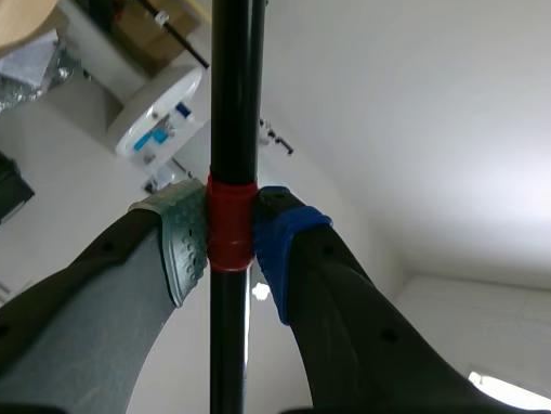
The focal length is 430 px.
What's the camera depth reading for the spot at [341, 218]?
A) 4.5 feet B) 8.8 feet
B)

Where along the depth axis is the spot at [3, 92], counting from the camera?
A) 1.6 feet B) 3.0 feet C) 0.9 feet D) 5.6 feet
D)

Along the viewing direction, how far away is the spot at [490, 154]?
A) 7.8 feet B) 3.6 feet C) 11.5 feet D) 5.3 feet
D)

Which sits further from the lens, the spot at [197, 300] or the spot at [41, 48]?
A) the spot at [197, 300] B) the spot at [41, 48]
A)

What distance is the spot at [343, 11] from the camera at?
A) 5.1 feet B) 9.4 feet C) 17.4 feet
A)

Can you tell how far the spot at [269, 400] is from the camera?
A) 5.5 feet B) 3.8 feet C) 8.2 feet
C)

